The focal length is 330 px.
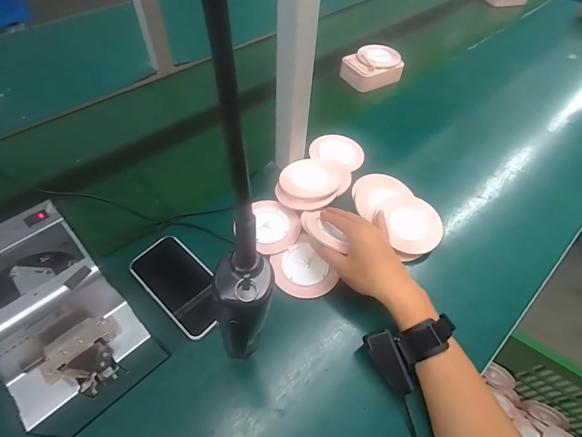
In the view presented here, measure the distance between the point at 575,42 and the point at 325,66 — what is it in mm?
820

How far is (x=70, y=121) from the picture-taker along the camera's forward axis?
0.657 metres

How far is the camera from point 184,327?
1.355ft

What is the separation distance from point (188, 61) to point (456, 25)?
919 millimetres

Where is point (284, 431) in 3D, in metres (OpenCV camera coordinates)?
(-0.008, 0.257, 0.402)

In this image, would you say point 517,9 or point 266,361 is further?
point 517,9

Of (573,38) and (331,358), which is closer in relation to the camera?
(331,358)

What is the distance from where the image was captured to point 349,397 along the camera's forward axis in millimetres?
402

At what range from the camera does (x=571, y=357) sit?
1170 millimetres

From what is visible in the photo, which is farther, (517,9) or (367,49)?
(517,9)

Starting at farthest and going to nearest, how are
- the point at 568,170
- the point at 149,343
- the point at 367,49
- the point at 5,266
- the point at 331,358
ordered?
the point at 568,170, the point at 367,49, the point at 331,358, the point at 149,343, the point at 5,266

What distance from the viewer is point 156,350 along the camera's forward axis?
39.4cm

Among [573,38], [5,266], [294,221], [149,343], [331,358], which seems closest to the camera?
[5,266]

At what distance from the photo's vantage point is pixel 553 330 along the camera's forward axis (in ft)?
4.055

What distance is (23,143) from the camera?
23.72 inches

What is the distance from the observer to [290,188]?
54.4 centimetres

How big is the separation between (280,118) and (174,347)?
1.167ft

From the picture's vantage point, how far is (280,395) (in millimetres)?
422

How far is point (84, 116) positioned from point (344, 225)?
584 mm

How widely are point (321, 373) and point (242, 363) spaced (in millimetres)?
102

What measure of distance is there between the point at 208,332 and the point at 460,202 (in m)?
1.386

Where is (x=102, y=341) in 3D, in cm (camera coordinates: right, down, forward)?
(-18.5, 12.0, 32.3)

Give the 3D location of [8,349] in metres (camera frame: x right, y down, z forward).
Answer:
(-0.247, 0.114, 0.288)
